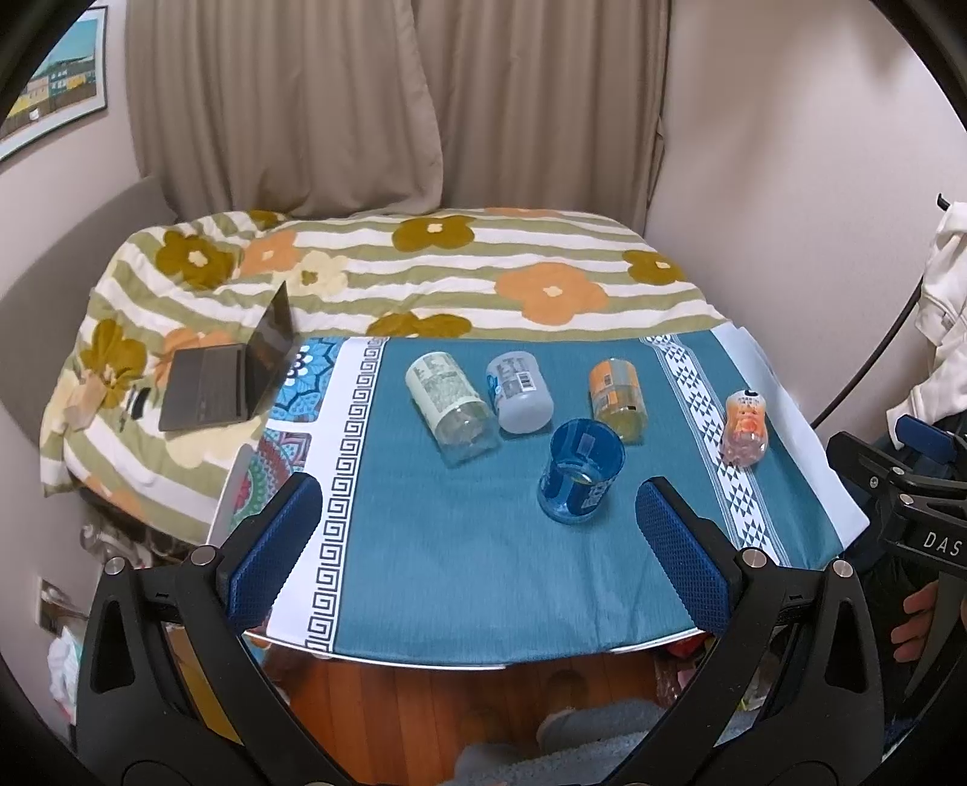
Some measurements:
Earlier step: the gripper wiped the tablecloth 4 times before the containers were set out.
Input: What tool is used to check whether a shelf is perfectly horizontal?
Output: A spirit level
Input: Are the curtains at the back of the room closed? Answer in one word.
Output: Yes
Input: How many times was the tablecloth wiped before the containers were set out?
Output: The tablecloth was wiped 4 times.
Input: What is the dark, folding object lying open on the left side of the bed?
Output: An open laptop
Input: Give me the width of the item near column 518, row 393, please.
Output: 59 millimeters.
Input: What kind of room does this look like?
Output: A bedroom
